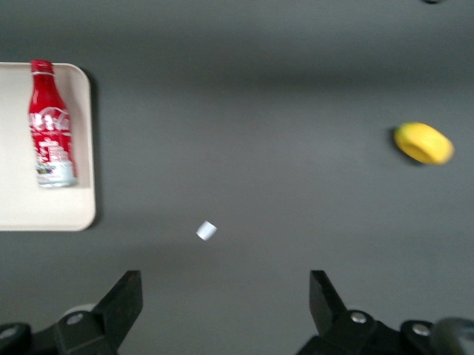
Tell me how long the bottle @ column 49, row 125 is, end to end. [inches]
7.4

